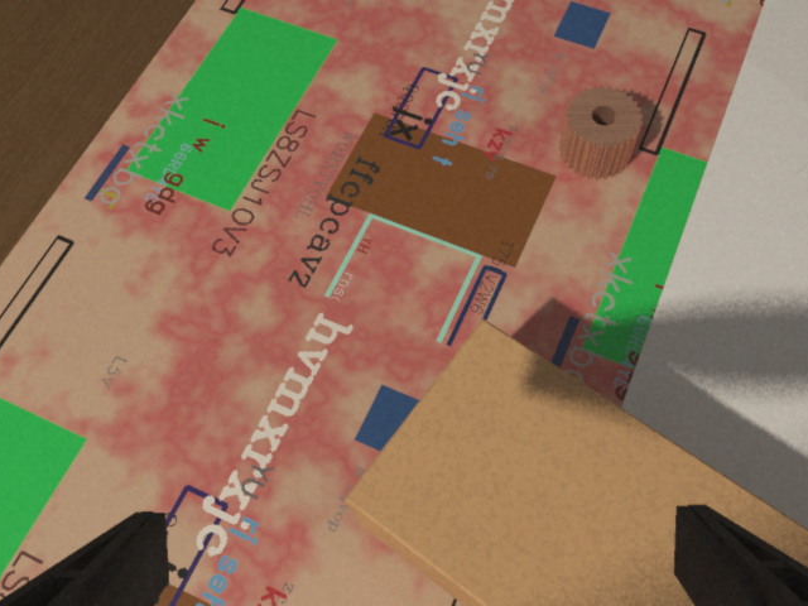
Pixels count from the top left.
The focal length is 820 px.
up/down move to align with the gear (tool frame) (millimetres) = 71 up
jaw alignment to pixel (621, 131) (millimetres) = 76 right and 71 up
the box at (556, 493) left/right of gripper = right
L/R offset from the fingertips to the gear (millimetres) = 68 right
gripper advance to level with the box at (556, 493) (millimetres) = 103
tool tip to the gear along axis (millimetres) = 196
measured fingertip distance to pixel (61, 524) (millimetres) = 197
